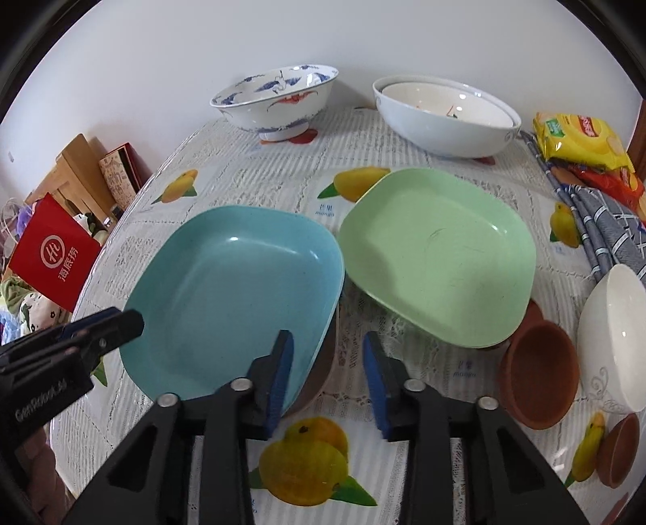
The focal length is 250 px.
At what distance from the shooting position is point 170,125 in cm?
41.6

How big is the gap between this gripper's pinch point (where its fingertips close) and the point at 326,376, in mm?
33

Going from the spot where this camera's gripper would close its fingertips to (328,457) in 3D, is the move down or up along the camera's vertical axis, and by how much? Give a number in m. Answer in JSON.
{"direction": "down", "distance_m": 0.073}

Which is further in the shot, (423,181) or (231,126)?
(231,126)

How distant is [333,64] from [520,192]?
0.34 m

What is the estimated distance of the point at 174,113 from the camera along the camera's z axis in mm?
390

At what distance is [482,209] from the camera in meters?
0.19

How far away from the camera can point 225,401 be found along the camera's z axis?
0.07 m

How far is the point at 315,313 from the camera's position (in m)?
0.14

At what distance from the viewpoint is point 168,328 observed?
0.479ft

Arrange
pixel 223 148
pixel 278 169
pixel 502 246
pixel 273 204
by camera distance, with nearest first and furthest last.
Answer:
1. pixel 502 246
2. pixel 273 204
3. pixel 278 169
4. pixel 223 148

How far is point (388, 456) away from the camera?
0.385ft

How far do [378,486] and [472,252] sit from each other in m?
0.19

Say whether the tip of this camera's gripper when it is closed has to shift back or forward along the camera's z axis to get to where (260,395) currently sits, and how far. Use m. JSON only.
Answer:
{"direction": "back", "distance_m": 0.057}

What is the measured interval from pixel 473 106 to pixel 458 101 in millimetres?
27

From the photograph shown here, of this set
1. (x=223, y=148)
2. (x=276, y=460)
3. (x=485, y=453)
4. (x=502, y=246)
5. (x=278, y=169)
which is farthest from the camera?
(x=223, y=148)

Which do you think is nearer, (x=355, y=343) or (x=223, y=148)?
(x=355, y=343)

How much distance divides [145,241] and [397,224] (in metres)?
0.27

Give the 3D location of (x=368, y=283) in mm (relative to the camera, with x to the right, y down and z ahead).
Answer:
(29, 6, 176)

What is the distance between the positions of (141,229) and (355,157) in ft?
0.92

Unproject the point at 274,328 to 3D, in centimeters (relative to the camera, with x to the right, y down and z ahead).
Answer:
(-3.2, 3.2, 14.5)

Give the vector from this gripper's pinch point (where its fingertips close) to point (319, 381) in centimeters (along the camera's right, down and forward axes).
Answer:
(-0.6, 3.0, 1.7)

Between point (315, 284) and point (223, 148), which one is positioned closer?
point (315, 284)

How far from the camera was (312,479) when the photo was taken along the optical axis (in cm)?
11.3

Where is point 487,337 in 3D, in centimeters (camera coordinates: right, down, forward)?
(9.5, 3.7, 12.3)

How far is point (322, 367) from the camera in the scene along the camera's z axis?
150 millimetres

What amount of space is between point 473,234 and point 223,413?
218 millimetres
